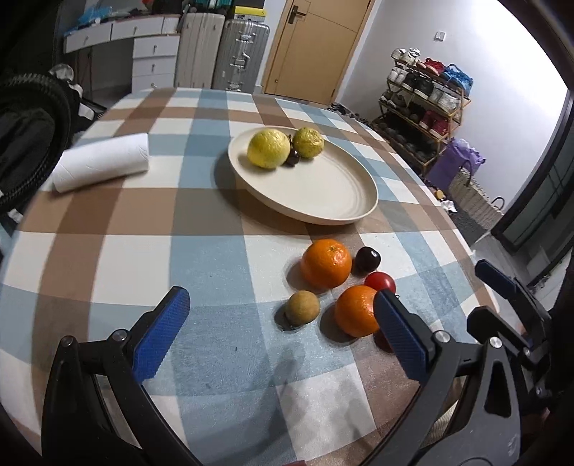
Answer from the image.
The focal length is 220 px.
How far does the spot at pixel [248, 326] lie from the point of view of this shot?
145 millimetres

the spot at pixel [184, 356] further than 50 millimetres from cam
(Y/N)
Y

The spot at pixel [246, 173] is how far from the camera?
254 millimetres

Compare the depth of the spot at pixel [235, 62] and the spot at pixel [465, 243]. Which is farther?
The spot at pixel [235, 62]

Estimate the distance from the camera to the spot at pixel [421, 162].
1320 millimetres

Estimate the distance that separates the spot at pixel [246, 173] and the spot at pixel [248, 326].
173 millimetres

